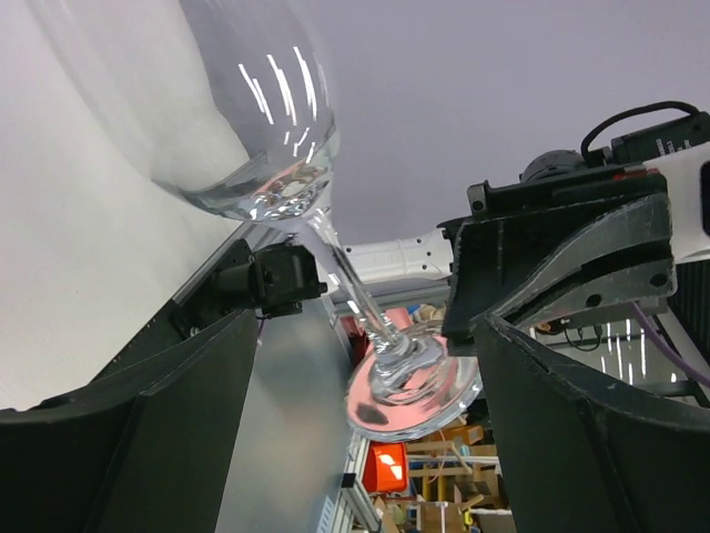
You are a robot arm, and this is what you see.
Q1. Calculate the distance from the spot at (393, 46) to the spot at (568, 23). I need it in mm. A rough figure will do. Just the number.
A1. 248

Q2. Please compute the straight-line distance between the spot at (317, 480) and the spot at (160, 287). I need it in mm. A rough figure will do. Just the number.
A2. 454

Q3. From the camera, how far is the spot at (168, 468)? I need it in mm. A rough figure will do. Just the number.
A3. 85

Q4. So how far away from us is the spot at (226, 240) in this picture? I need it in mm. A rough figure will do. Just the number.
A4. 633

Q5. what is distance of the spot at (317, 480) to the camera
I need it in mm. A rough figure will do. Just the number.
A5. 745

Q6. The spot at (189, 472) to the spot at (168, 468), how far? I need it in mm. A rough figure will do. Just the number.
A6. 12

